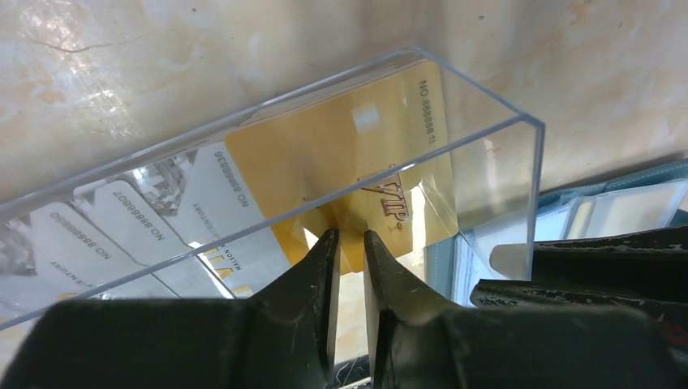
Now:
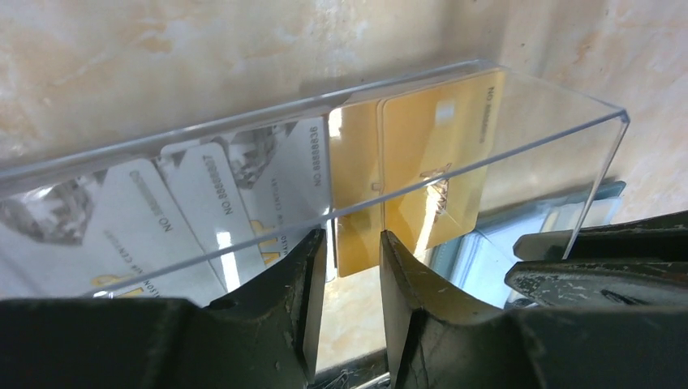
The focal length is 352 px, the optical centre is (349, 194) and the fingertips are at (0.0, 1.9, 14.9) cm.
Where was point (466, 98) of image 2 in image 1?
[389, 98]
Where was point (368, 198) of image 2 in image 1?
[297, 207]
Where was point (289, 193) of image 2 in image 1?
[217, 214]
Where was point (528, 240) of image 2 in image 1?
[502, 252]
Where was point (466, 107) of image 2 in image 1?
[395, 107]
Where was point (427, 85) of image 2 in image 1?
[334, 92]
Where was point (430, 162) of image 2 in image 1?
[367, 166]
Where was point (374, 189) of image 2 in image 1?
[306, 199]
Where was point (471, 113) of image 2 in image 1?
[405, 112]
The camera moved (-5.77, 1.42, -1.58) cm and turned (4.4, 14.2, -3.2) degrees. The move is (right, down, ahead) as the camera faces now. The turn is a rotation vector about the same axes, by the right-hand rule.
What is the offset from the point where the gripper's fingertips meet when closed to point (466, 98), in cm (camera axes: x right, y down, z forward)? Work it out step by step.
In image 1: (389, 98)
Lens distortion: small
Without the rotation = (389, 98) rotated by (-4.4, -14.2, 3.2) degrees = (306, 126)
Disparity in x = 306 - 466 = -160 px
Pixels from centre = 306 - 349 = -43 px
Depth = (focal length · move right - pixels from centre · move ahead) / disparity = (352 · (-5.77) - (-43) · (-1.58)) / (-160) = (-2031.04 - 67.94) / (-160) = -2098.98 / (-160) = 13.1 cm
Right of the camera = (x - centre x) · depth / focal length = (466 - 349) · 13.1 / 352 = 4.4 cm
Down from the camera = (y - centre y) · depth / focal length = (98 - 194) · 13.1 / 352 = -3.6 cm
From the fingertips = (right, down, depth) - fingertips = (4.4, -3.6, 13.1) - (0.0, 1.9, 14.9) = (4.4, -5.5, -1.8) cm
Between the fingers? no
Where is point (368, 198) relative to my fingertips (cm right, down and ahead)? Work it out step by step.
In image 1: (297, 207)
Lens distortion: small
Without the rotation = (297, 207) rotated by (-4.4, -14.2, 3.2) degrees = (200, 231)
Disparity in x = 200 - 368 = -168 px
Pixels from centre = 200 - 349 = -149 px
Depth = (focal length · move right - pixels from centre · move ahead) / disparity = (352 · (-5.77) - (-149) · (-1.58)) / (-168) = (-2031.04 - 235.42) / (-168) = -2266.46 / (-168) = 13.5 cm
Right of the camera = (x - centre x) · depth / focal length = (368 - 349) · 13.5 / 352 = 0.7 cm
Down from the camera = (y - centre y) · depth / focal length = (198 - 194) · 13.5 / 352 = 0.2 cm
From the fingertips = (right, down, depth) - fingertips = (0.7, 0.2, 13.5) - (0.0, 1.9, 14.9) = (0.7, -1.7, -1.4) cm
Between the fingers? no
